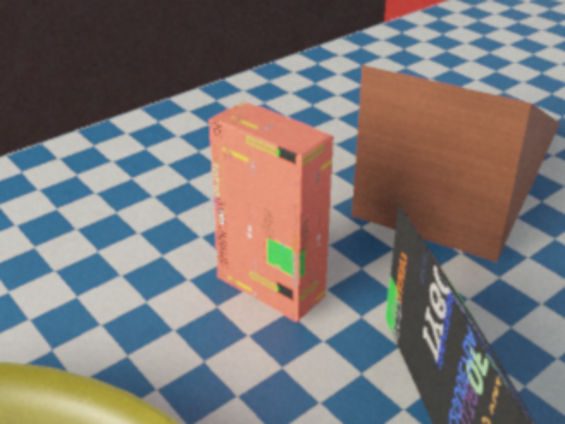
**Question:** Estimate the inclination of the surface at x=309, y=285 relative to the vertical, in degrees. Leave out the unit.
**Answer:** 0

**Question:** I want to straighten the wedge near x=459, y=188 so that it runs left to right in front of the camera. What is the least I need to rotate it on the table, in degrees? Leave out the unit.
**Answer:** 62

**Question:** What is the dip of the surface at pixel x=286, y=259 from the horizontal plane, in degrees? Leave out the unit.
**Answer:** 90

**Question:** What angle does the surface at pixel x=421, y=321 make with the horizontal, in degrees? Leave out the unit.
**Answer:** 90

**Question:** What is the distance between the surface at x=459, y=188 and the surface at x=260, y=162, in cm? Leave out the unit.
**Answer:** 9

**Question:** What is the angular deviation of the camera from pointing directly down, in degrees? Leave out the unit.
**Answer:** 53

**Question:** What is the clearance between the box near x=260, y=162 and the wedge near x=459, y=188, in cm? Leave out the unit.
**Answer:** 5

